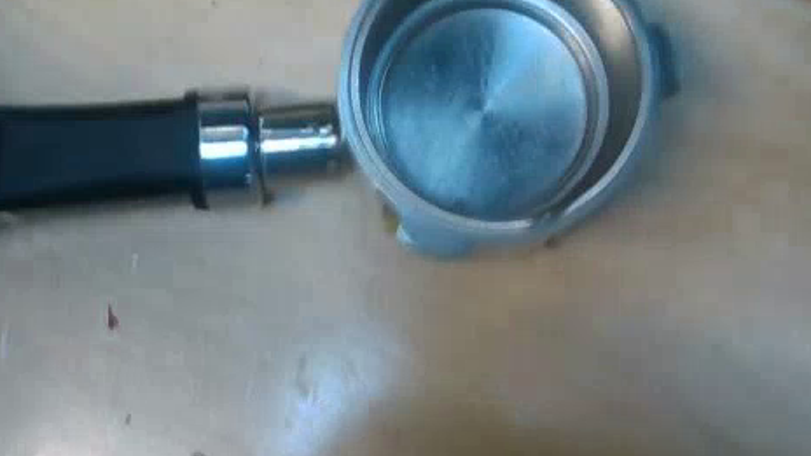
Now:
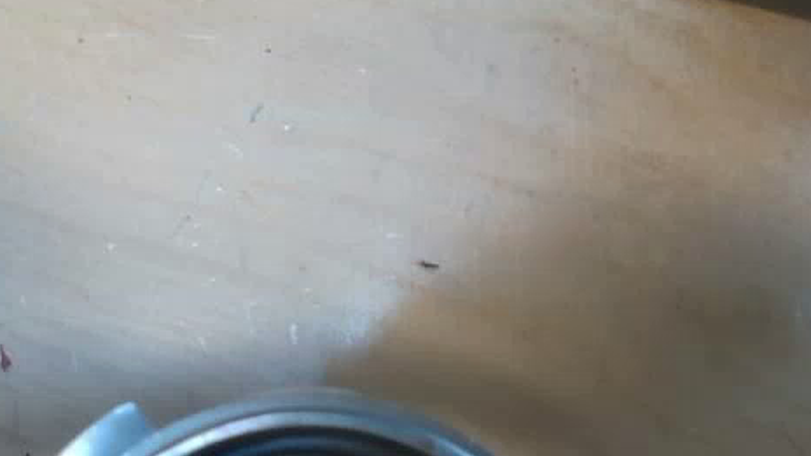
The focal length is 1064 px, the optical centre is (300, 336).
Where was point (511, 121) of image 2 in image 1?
hidden
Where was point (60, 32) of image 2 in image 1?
out of view
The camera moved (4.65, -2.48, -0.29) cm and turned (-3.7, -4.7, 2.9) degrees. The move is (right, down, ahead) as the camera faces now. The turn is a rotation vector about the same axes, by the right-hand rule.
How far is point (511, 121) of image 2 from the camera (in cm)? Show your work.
Match in image 1: hidden, so can't triangulate
Estimated depth ≈ 22.8 cm
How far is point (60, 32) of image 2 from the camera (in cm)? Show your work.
Match in image 1: out of view, so can't triangulate
Estimated depth ≈ 24.6 cm
